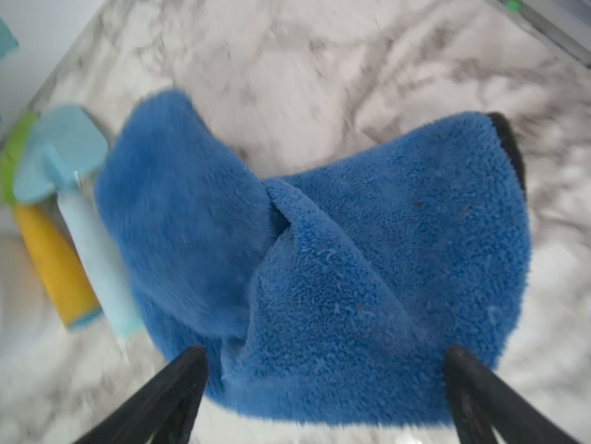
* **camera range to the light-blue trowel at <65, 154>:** 8.4 inches
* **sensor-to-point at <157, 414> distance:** 2.6 inches
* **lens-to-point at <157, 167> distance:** 5.5 inches
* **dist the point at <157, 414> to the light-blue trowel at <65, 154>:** 9.0 inches
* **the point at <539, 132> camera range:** 5.4 inches
